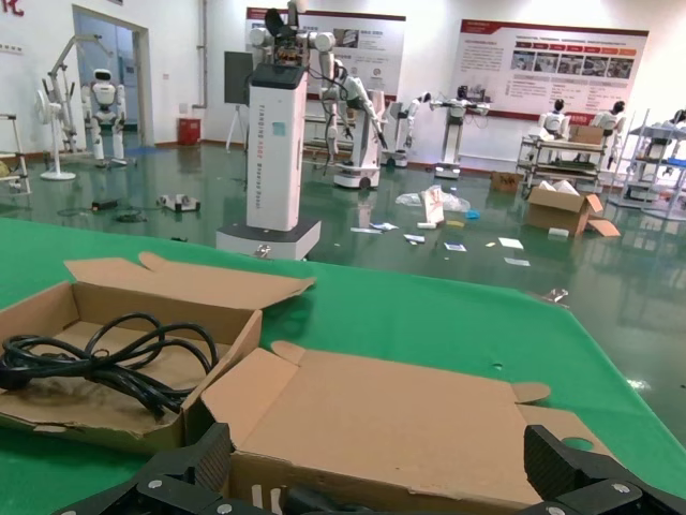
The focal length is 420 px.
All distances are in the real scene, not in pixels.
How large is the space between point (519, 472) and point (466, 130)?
277.87 inches

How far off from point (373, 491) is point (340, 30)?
24.776 ft

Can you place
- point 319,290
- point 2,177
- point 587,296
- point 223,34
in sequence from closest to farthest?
point 319,290 → point 587,296 → point 2,177 → point 223,34

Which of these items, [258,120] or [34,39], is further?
[34,39]

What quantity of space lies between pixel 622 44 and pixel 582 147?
1809 millimetres

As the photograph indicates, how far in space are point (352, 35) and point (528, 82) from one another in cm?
286.9

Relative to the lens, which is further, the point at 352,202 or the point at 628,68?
the point at 628,68

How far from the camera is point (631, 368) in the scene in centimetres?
206.8

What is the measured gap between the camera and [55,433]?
324mm

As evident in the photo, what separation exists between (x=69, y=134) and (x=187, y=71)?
7.710 feet

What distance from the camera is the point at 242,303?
1.724 ft

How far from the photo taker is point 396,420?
0.372 metres

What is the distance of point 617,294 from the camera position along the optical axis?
2968 mm

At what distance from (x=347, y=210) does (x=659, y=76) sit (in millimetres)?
5170

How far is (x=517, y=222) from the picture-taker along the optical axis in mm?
4745

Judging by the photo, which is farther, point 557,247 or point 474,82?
point 474,82

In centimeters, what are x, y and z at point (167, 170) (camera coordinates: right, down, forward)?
(-240.5, -121.7, 566.6)

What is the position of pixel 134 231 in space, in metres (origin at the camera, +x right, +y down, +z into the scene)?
(-1.687, -0.230, 3.344)

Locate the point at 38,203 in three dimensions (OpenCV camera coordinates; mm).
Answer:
(-2792, -514, 3774)

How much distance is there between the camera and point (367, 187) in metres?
5.657

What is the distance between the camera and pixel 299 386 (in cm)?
41.1

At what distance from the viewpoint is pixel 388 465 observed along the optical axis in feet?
0.995

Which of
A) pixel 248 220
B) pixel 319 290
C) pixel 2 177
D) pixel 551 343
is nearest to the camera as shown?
pixel 551 343
